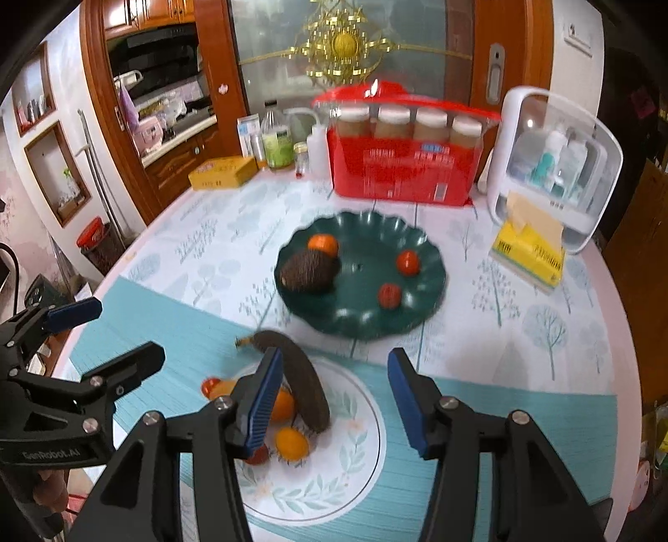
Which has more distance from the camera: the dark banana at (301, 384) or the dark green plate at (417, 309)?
dark green plate

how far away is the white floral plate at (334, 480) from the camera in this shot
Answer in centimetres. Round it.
21

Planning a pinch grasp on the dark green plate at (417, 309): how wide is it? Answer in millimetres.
242

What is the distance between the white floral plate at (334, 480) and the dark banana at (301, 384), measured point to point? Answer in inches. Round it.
4

